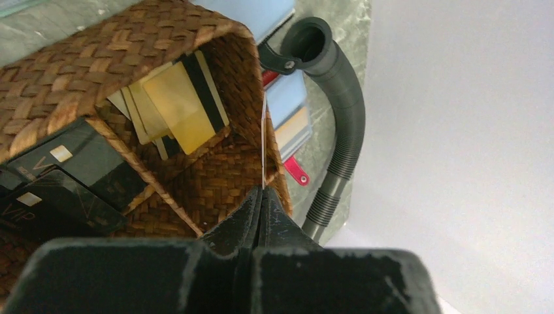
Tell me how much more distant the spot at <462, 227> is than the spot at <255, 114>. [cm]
29 cm
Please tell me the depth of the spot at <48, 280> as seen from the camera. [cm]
3 cm
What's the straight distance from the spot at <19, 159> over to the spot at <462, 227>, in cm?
63 cm
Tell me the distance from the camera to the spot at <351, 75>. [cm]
34 cm
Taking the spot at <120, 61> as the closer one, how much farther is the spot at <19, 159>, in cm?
3 cm
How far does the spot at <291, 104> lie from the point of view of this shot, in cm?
35 cm
